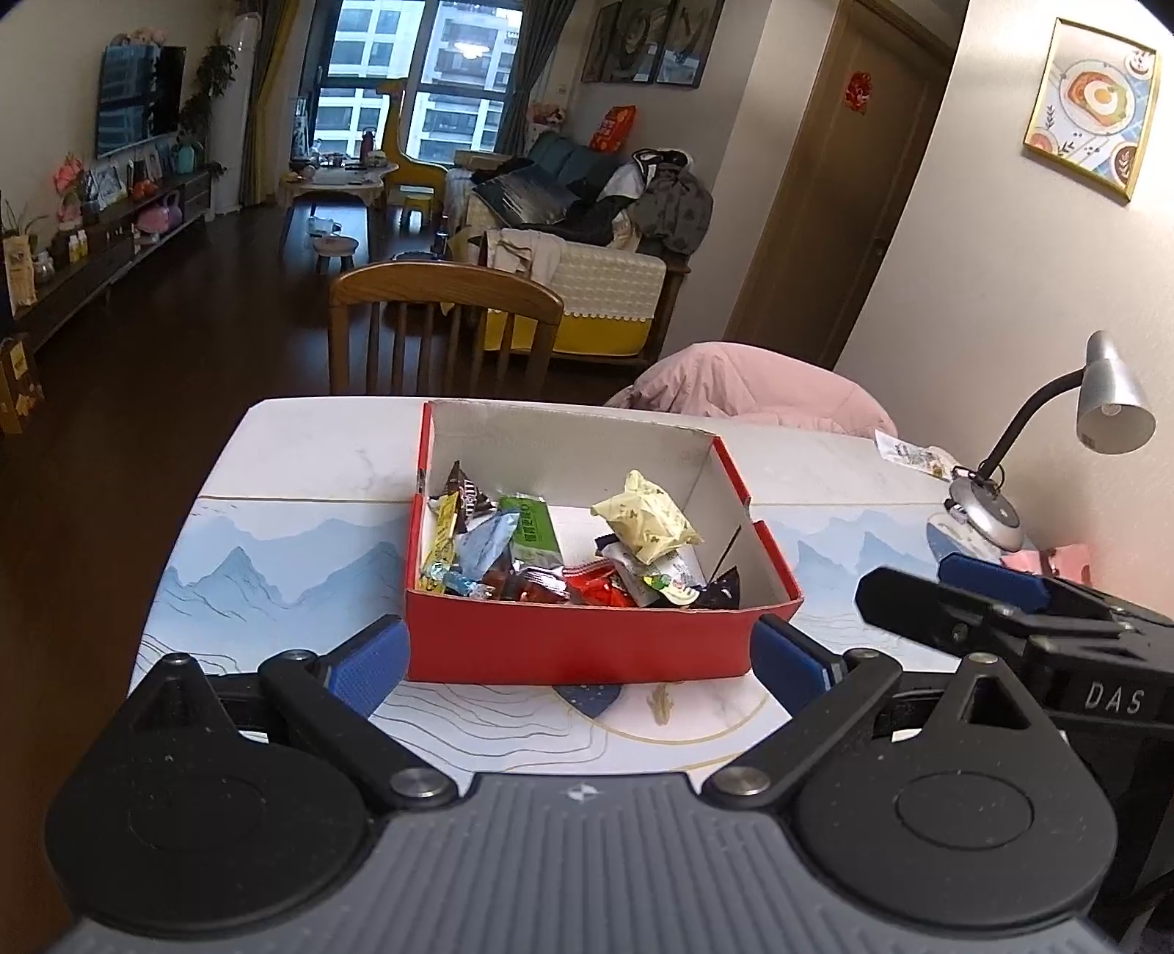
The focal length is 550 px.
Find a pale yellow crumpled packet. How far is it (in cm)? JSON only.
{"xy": [646, 517], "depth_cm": 42.7}
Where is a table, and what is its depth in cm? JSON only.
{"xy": [293, 557], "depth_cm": 43.0}
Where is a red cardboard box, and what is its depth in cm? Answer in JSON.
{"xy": [579, 646], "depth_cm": 36.4}
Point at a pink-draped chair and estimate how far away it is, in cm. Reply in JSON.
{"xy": [756, 388], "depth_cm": 96.4}
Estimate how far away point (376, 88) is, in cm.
354.3
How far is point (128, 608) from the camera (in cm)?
101.8
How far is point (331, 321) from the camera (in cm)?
92.1
